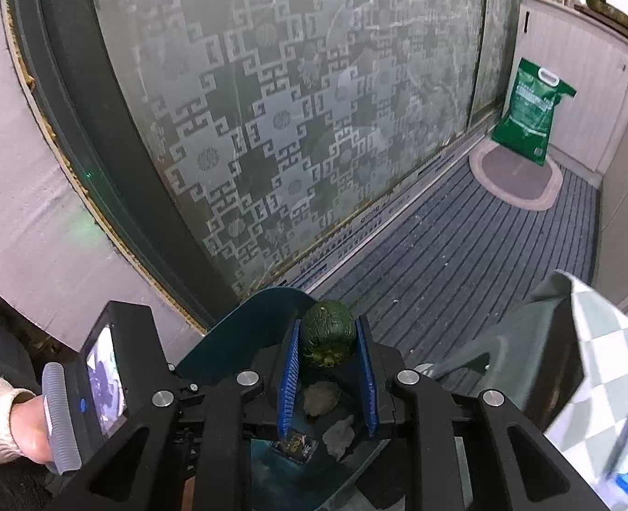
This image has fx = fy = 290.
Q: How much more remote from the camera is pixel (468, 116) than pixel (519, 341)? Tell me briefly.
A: 0.608 metres farther.
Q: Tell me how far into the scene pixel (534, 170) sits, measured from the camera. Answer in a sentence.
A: That's 0.858 metres.
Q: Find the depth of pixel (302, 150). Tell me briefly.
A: Roughly 0.396 metres.
